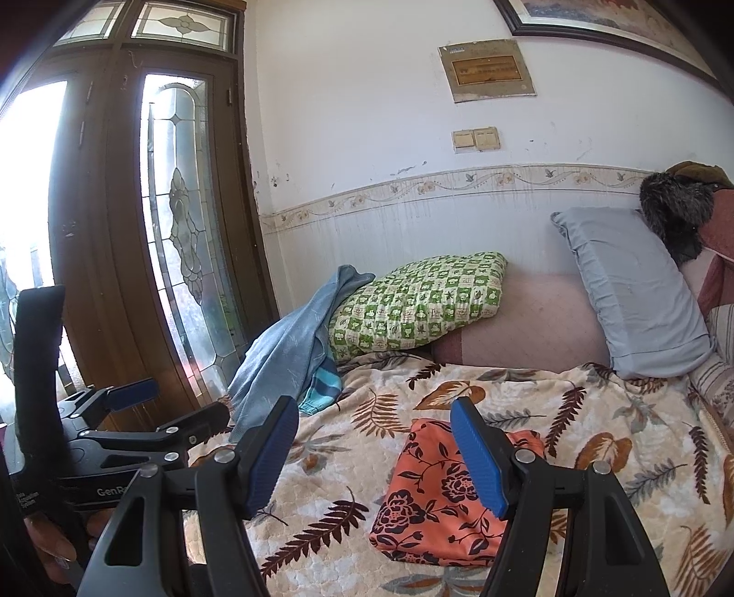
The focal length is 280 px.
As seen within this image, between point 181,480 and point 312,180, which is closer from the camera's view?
point 181,480

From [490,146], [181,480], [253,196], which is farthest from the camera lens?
[253,196]

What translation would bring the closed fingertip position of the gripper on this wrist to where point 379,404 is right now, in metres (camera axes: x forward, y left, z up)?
(0.529, -0.017, -0.156)

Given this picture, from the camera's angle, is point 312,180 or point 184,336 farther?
point 312,180

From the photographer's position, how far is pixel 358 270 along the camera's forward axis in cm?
122.3

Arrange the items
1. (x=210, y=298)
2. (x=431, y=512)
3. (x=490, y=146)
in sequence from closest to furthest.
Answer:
(x=431, y=512) → (x=490, y=146) → (x=210, y=298)

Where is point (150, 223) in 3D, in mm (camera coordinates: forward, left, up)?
(780, 849, 382)

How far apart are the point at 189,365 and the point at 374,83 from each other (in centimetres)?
140.4

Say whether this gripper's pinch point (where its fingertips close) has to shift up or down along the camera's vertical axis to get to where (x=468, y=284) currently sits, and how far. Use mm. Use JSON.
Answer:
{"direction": "up", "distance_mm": 139}

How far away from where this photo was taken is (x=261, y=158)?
1210mm

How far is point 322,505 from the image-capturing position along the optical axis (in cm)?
38.7

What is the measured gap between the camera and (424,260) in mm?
1032

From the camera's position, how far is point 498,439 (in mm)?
89

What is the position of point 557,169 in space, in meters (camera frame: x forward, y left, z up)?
(0.719, -0.645, 0.539)

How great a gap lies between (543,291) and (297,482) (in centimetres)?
78.9

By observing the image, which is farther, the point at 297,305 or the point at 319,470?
the point at 297,305

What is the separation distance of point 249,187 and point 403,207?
769 millimetres

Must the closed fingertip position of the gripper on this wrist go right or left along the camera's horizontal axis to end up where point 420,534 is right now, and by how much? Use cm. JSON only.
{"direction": "right", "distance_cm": 5.8}

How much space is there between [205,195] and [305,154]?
1.638 ft

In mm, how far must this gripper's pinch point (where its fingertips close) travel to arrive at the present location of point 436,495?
311

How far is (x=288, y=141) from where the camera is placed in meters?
1.134

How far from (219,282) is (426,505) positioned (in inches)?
46.01

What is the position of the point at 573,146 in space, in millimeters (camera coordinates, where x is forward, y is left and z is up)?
(652, -709, 625)

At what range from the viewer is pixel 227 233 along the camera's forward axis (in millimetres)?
1124

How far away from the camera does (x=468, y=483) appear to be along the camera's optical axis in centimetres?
35.7

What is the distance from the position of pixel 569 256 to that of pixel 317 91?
1290 mm

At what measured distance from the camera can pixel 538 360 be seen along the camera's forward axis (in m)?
0.673
